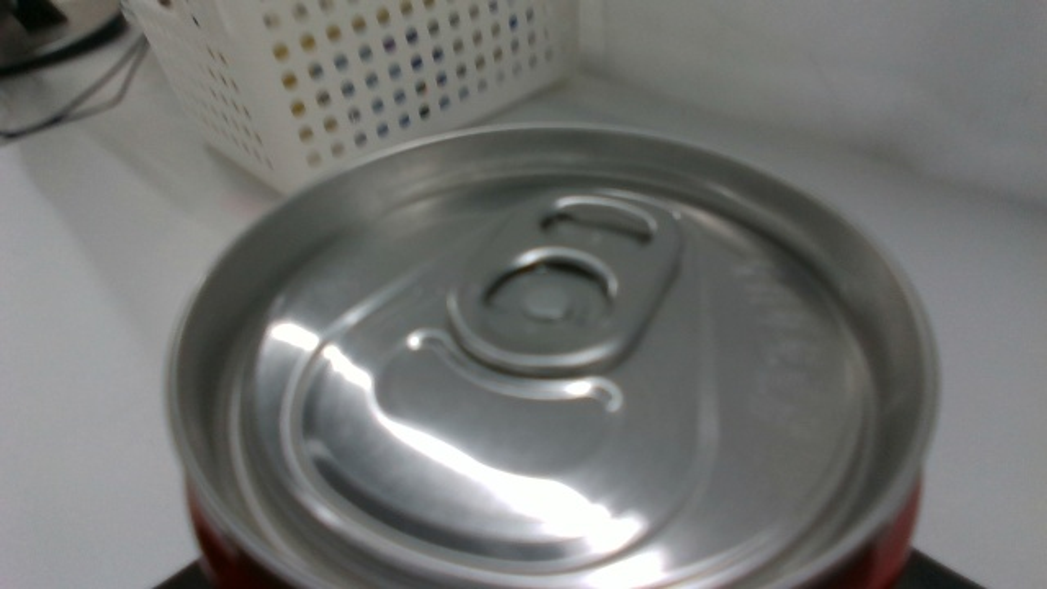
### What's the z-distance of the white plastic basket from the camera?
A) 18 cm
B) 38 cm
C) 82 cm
B)

